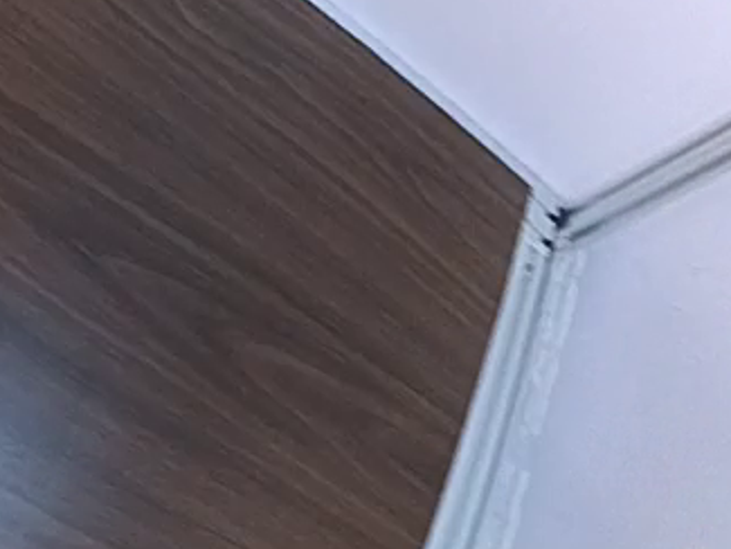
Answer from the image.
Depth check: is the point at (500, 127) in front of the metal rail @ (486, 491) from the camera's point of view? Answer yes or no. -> no
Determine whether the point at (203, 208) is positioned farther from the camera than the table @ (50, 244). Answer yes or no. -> yes
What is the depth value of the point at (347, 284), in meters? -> 0.465 m
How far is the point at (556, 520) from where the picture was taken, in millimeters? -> 454 mm
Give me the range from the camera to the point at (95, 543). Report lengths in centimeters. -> 33.1 cm
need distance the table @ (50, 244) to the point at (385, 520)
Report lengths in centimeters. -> 23.8 cm
